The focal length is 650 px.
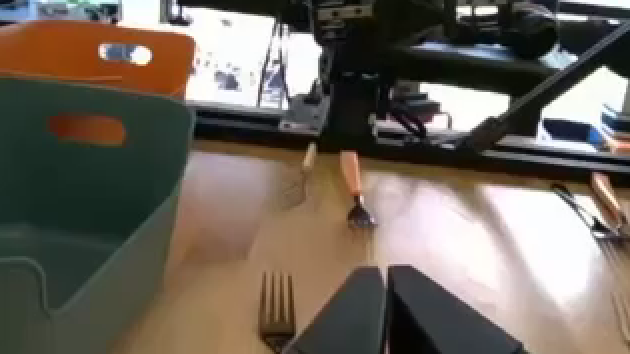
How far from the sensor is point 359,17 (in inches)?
22.96

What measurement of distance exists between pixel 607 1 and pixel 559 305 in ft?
10.445

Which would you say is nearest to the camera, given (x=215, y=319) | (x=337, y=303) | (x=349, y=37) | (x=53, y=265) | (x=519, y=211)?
(x=337, y=303)

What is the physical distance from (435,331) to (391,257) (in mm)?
452

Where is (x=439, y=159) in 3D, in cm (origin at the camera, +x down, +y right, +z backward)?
(-2.1, 14.3, -75.1)

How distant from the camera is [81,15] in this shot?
80.95 inches

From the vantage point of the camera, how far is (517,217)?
633mm

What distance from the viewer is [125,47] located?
74.2 centimetres

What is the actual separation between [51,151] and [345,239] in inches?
9.55

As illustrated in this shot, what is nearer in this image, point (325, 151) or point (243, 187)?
point (243, 187)

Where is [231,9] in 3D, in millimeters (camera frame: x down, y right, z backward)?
(-321, -161, -1240)

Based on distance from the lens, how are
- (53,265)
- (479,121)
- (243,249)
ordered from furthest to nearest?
1. (479,121)
2. (243,249)
3. (53,265)

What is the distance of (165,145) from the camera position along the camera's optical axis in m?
0.456

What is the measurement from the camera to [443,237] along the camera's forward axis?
571 millimetres

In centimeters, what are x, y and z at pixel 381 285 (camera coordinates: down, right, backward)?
(1.6, 1.0, -9.7)

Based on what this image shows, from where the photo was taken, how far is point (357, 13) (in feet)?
1.919

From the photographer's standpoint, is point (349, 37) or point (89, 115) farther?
point (349, 37)

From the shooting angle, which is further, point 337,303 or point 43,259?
point 43,259

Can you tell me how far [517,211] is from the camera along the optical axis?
651 millimetres

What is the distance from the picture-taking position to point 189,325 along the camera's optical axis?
0.411 m

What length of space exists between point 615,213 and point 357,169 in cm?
26.7

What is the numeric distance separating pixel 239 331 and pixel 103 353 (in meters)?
0.086

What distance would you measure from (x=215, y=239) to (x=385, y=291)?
0.443 metres
